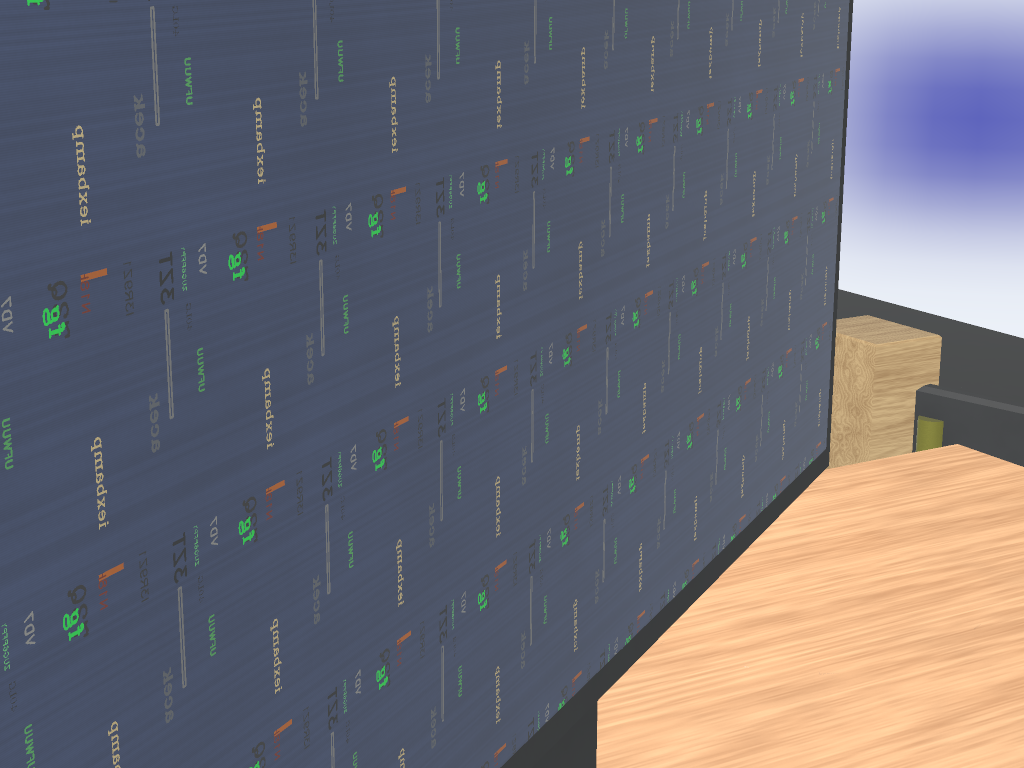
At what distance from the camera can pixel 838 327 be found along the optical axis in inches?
124.56

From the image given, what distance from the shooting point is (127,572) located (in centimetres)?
33.5

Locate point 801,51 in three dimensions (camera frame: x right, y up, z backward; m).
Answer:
(0.118, 0.135, -0.711)

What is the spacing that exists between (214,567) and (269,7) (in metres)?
0.116

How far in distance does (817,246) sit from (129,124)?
492 millimetres

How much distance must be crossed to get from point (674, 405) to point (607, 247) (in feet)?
0.309

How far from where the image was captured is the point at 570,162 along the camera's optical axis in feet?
1.665

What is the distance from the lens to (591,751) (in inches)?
23.93

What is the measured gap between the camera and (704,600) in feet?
3.398

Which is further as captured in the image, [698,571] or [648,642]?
[698,571]

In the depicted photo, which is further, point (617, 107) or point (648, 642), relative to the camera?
point (648, 642)

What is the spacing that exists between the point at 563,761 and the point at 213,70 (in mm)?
316

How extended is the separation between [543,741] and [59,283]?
0.281 m

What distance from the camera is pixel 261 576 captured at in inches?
14.92

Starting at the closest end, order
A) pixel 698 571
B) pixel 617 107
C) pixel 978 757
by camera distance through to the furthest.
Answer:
1. pixel 617 107
2. pixel 698 571
3. pixel 978 757

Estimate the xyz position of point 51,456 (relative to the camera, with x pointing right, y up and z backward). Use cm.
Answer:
(-8.2, -1.3, -31.0)

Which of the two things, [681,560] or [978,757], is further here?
[978,757]

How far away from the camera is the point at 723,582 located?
1.064 metres

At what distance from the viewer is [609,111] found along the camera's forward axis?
20.88 inches

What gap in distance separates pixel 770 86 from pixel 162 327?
39.4 cm

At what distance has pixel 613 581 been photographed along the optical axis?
0.580 meters

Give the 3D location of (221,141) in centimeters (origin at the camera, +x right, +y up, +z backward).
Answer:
(-5.8, 4.8, -34.7)

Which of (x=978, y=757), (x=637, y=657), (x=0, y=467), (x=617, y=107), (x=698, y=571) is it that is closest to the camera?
(x=0, y=467)
